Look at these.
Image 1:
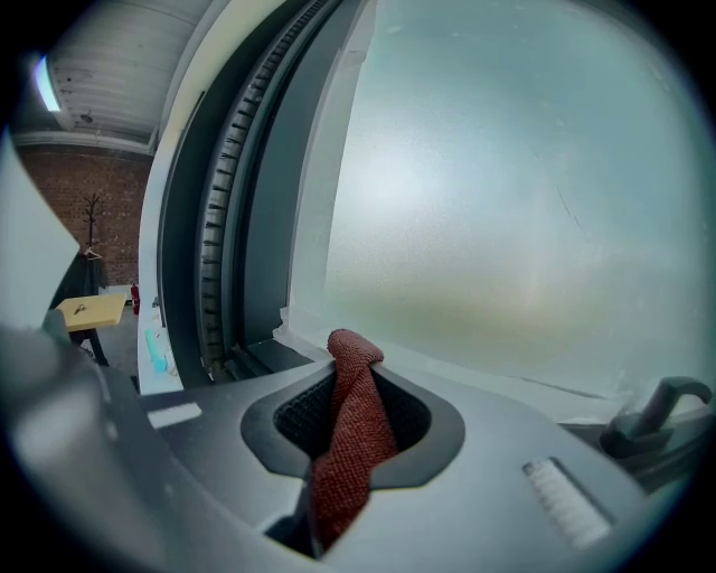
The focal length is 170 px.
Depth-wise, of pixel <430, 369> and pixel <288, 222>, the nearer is pixel <430, 369>.
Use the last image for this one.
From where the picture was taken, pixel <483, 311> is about 3.8 inches away.
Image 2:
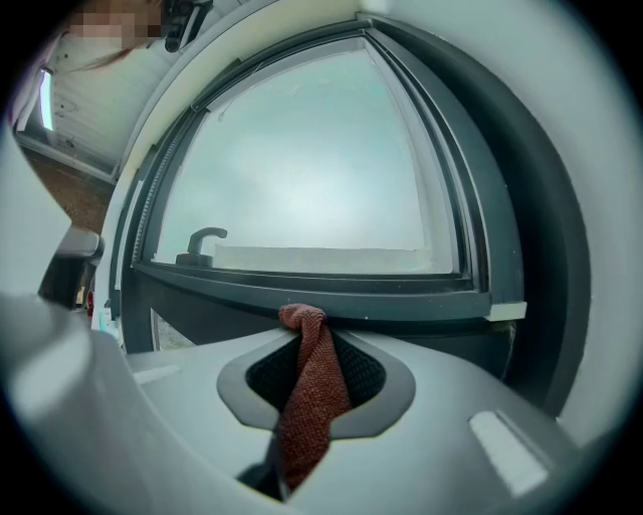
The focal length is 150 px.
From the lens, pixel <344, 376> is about 3.1 inches away.
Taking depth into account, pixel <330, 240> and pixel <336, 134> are 7.6 inches apart.
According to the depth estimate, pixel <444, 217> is 4.9 inches from the camera.
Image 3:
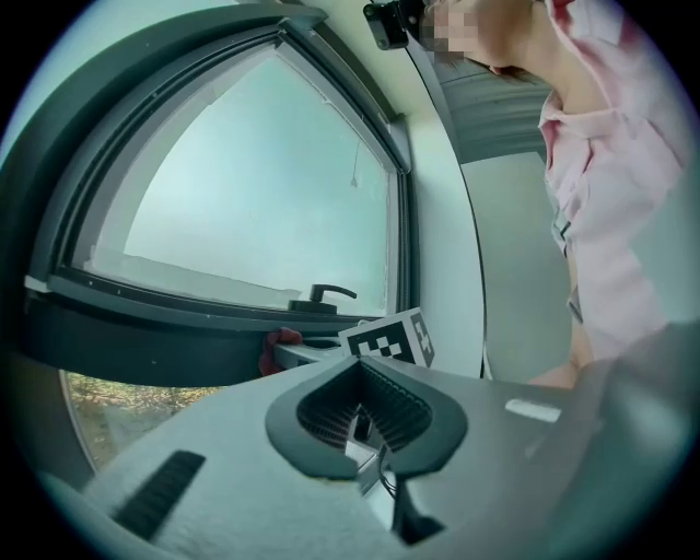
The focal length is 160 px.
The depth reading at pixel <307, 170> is 15.3 inches.
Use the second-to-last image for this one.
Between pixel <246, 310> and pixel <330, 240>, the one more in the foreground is pixel <246, 310>.
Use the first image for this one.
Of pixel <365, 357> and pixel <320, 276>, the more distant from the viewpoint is pixel <320, 276>.
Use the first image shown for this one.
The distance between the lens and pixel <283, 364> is 5.2 inches.
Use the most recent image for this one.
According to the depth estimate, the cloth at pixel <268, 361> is 7.9 inches from the camera.
